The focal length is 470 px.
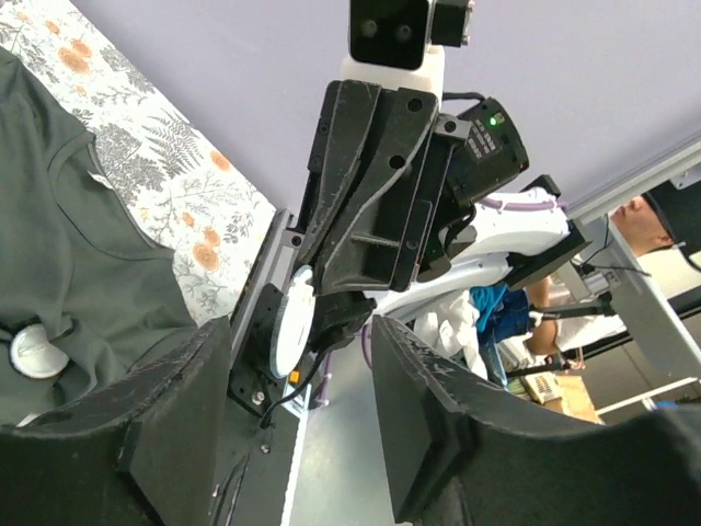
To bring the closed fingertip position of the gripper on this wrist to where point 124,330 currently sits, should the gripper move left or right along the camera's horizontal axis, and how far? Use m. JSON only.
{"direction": "left", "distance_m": 0.190}

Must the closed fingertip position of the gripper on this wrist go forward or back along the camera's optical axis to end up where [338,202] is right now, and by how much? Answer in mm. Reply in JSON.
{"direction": "forward", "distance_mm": 61}

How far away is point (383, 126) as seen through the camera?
236mm

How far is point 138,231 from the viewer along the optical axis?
1.658ft

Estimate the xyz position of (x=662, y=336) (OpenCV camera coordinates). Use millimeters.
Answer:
(586, 140, 934)

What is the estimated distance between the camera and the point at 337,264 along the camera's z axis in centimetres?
20.1

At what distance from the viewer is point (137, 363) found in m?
0.404

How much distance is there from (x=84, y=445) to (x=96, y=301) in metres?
0.391

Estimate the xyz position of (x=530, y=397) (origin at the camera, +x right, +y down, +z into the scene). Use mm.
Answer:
(1214, 913, 3290)

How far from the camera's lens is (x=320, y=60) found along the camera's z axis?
2.289 ft

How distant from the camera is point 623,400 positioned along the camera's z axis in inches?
162.03

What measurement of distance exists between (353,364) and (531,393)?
2.920 m

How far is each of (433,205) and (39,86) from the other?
46.9 centimetres

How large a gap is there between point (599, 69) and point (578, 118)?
71 mm

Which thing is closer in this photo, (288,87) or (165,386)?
(165,386)

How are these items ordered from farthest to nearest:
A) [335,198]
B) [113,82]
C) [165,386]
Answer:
[113,82]
[335,198]
[165,386]

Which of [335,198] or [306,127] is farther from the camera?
[306,127]

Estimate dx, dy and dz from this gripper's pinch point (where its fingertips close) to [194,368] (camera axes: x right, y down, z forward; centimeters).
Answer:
(-1.7, 0.1, -5.4)

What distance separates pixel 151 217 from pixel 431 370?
0.516m

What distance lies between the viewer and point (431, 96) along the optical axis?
0.769 feet

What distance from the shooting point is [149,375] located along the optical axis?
0.090 metres

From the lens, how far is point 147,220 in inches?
20.95

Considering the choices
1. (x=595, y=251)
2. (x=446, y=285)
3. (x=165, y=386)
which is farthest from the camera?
(x=595, y=251)

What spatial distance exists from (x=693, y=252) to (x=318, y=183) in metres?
0.816

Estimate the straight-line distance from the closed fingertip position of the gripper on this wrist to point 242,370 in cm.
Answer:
39.0

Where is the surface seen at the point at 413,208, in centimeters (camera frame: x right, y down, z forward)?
(3.2, -2.8, 24.8)

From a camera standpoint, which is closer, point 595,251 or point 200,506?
point 200,506
